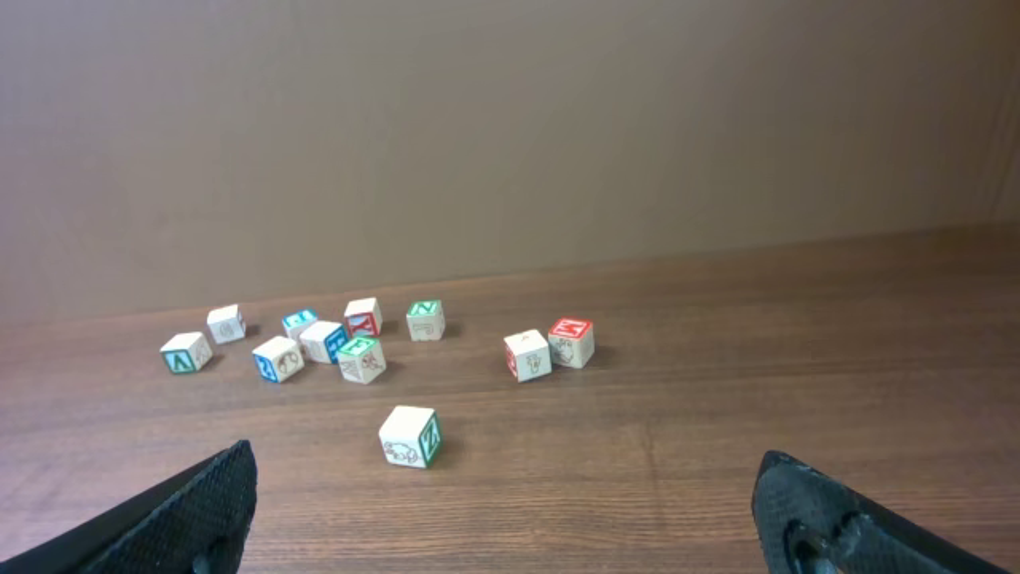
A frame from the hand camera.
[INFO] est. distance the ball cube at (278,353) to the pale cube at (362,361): 3 inches
